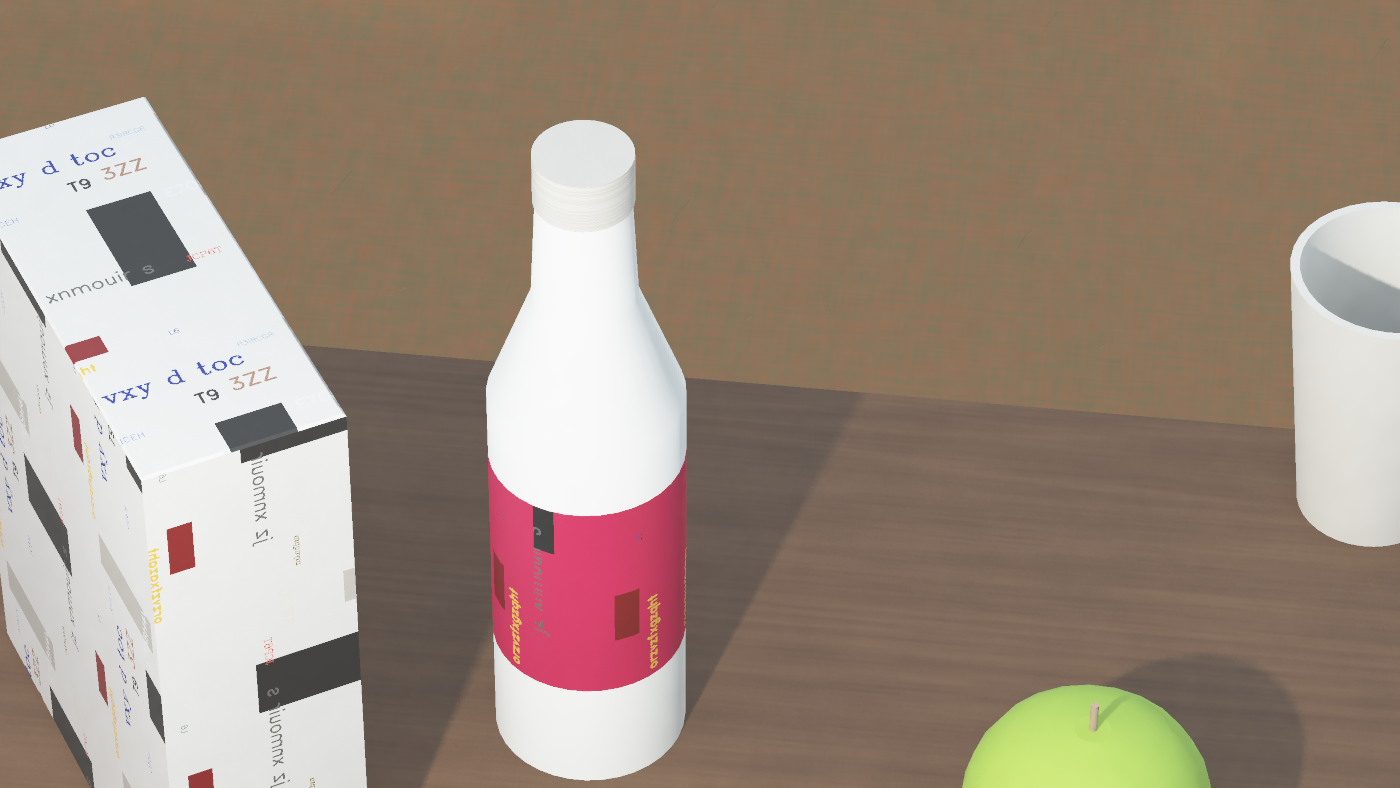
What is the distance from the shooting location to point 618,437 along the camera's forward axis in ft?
5.215

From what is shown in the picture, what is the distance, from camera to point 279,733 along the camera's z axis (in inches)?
62.24

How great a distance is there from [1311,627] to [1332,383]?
8.2 centimetres

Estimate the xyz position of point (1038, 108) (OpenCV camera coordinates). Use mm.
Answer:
(199, -168, 3169)

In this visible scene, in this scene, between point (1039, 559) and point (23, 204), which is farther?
point (1039, 559)

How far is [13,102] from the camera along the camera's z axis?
316.9 centimetres

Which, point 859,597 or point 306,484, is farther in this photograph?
point 859,597

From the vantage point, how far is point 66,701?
5.495 feet

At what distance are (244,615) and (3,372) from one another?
12.8 cm

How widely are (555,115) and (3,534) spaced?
4.906 ft

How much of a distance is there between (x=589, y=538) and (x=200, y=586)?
0.138 m

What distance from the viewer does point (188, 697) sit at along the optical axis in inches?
61.18

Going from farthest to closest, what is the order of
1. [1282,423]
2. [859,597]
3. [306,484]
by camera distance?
[1282,423]
[859,597]
[306,484]

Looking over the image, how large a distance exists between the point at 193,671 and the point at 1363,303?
16.95 inches

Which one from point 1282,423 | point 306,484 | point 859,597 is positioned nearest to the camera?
point 306,484

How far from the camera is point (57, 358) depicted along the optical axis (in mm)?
1542

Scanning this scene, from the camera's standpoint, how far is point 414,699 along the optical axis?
1710 millimetres

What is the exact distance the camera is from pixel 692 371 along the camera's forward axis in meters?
3.001

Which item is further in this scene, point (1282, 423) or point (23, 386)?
point (1282, 423)

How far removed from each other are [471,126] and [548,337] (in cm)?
158.5

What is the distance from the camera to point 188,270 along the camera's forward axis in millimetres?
1553

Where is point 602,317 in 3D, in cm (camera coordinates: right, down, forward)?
(-2.8, -2.2, 157.2)

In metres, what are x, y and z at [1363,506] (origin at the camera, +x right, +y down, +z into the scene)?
(0.215, 0.036, 1.748)
